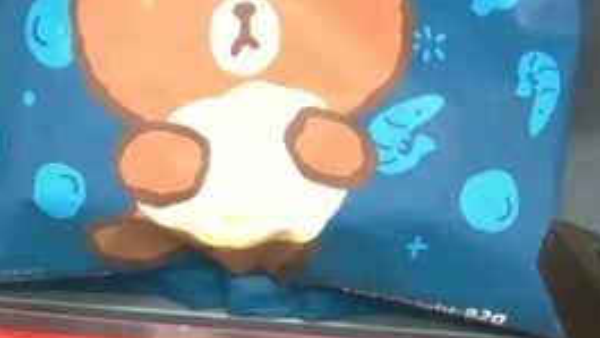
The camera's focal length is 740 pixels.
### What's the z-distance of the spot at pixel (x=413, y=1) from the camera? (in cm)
Approx. 20.6 cm

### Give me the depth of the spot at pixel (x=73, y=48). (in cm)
Approx. 19.1 cm

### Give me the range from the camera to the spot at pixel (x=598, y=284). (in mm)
Approx. 104 mm

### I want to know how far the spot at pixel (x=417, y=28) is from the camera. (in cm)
Approx. 20.5 cm

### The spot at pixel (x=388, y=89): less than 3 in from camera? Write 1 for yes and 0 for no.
0

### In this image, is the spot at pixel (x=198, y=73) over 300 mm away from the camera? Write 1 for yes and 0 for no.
0

